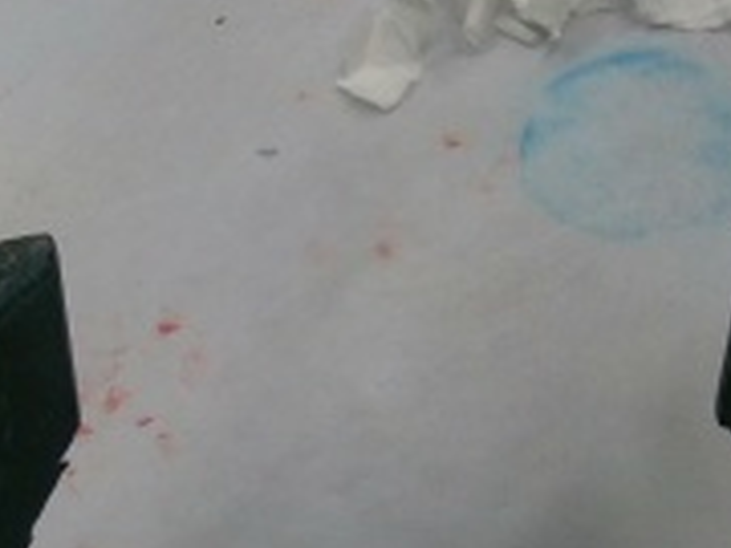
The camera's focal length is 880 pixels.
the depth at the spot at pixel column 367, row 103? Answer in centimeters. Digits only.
20.0
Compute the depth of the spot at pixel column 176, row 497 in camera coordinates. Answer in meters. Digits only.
0.152
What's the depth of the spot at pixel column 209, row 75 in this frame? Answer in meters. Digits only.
0.223
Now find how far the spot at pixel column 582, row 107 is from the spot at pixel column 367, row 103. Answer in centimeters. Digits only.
4.7
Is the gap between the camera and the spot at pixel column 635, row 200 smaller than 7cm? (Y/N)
N
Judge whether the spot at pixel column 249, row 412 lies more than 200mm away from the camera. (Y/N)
N
